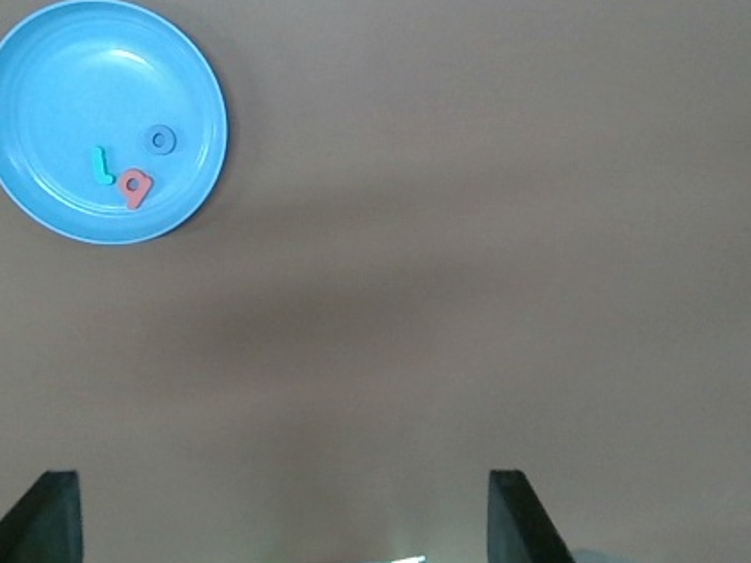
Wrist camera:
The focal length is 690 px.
I'm about to grab the blue plate. How wide is it?
=> About 19.8 cm.
